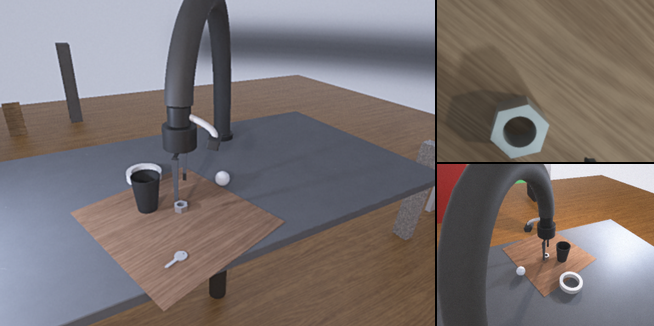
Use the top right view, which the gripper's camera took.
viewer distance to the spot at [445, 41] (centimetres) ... 17.4
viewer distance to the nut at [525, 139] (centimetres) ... 19.1
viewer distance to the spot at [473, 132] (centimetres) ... 19.3
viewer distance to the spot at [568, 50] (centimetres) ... 18.8
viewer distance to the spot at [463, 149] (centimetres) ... 19.6
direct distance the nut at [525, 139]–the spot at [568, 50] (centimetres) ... 6.4
